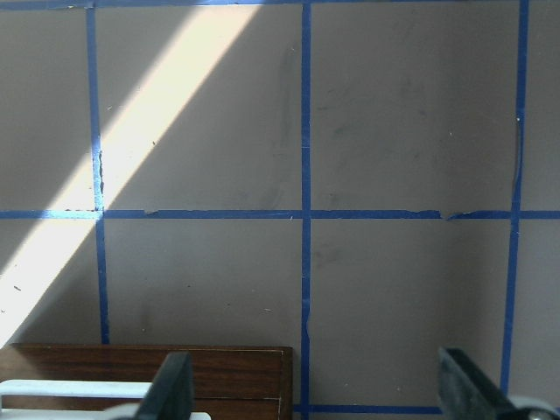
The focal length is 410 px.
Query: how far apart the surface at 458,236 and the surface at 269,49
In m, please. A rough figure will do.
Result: That's roughly 0.30 m.
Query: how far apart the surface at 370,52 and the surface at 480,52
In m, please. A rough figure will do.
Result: That's roughly 0.12 m.
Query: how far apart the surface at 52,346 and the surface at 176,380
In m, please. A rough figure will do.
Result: That's roughly 0.45 m.
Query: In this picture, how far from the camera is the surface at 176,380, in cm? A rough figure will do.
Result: The surface at 176,380 sits about 12 cm away.
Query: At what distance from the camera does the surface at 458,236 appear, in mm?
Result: I'd say 464 mm.
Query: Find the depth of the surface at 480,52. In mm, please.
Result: 442 mm from the camera.
